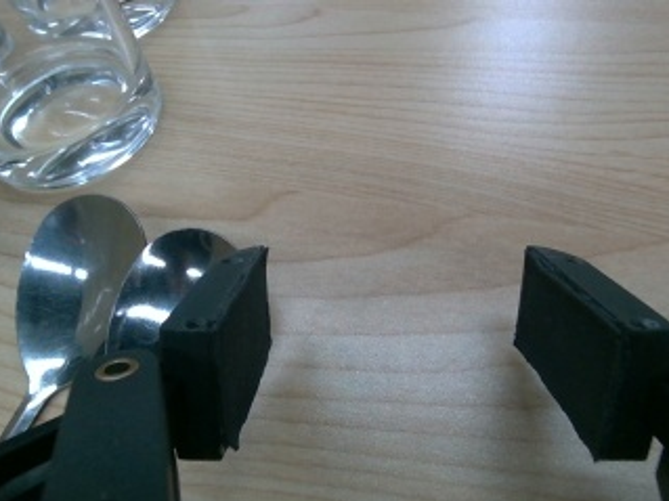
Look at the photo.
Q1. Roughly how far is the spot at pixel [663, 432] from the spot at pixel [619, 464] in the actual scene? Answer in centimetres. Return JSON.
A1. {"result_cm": 4.1}

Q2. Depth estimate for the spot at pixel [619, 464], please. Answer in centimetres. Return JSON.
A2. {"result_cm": 9.4}

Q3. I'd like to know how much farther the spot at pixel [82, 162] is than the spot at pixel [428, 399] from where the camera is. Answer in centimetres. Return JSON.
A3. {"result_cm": 4.8}

